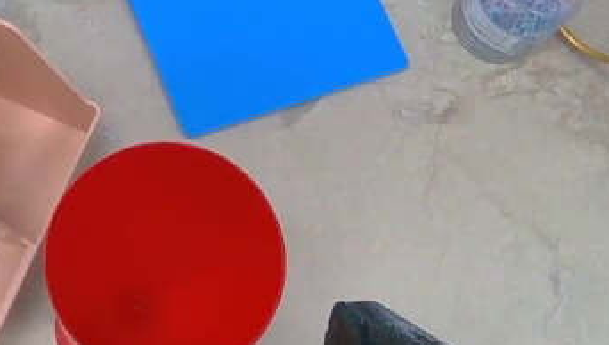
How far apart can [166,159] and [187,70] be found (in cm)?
19.5

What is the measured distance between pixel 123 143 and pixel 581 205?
0.29m

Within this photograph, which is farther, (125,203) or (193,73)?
(193,73)

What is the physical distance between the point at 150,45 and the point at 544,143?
262 mm

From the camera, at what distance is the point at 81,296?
0.921 feet

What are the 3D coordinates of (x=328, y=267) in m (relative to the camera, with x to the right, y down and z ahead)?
(0.012, 0.055, 0.453)

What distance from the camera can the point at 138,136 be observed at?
0.44 m

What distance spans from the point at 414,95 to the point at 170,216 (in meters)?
0.25

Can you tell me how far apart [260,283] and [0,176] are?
0.658 feet

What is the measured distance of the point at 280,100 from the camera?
1.554 ft

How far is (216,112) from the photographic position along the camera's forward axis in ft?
1.50

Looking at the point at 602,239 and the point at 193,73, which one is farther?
the point at 602,239

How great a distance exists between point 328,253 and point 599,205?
18.7 centimetres

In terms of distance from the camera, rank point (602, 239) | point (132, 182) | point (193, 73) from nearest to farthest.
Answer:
point (132, 182) → point (193, 73) → point (602, 239)

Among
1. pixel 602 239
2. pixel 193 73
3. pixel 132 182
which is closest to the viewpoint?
pixel 132 182

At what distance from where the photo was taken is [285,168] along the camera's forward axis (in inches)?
18.29

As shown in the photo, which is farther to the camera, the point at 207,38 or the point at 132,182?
the point at 207,38

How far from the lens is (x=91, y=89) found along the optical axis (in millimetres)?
440

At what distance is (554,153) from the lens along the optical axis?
1.740ft

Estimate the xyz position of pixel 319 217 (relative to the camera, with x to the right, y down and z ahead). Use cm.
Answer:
(0.7, 2.7, 46.1)

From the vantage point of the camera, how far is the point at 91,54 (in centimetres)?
44.7

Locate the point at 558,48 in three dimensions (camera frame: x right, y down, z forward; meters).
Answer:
(0.167, -0.083, 0.561)

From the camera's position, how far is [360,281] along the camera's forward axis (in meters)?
0.46
